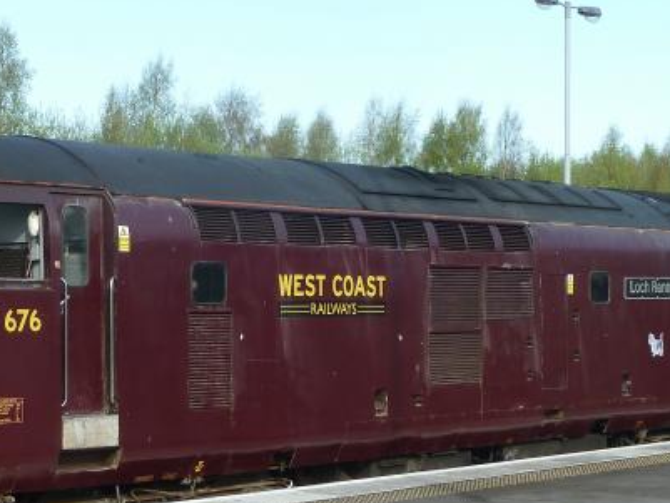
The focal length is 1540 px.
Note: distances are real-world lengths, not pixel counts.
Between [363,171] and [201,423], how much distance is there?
4333 millimetres

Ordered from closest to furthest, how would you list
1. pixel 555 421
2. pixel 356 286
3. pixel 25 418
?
pixel 25 418 → pixel 356 286 → pixel 555 421

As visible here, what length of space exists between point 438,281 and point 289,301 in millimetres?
2560

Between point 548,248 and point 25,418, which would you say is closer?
point 25,418

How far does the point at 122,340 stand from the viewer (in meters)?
13.4

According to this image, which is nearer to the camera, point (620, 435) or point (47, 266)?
point (47, 266)

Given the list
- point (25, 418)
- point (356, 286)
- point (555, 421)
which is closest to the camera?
point (25, 418)

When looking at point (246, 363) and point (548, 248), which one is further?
point (548, 248)

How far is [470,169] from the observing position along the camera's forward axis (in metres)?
65.3

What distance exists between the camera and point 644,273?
20.5 metres

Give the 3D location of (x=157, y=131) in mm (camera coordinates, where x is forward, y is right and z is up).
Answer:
(55171, -6367, 4332)

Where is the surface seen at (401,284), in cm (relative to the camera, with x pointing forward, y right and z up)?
(1652, 71, -36)

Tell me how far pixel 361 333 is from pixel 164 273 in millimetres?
2879

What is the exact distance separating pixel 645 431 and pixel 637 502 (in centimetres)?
681

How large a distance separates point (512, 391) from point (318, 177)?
11.9ft

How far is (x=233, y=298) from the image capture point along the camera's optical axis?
14539 mm

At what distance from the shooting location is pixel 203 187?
14.7 m

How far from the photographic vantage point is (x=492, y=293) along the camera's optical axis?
1784cm

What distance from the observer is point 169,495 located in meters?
14.3

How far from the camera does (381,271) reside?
16.3 meters

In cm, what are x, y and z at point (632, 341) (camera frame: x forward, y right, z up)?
(2010, 383, -117)

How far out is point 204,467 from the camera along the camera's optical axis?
14.3 m

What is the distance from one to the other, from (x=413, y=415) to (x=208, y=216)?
3.64 m
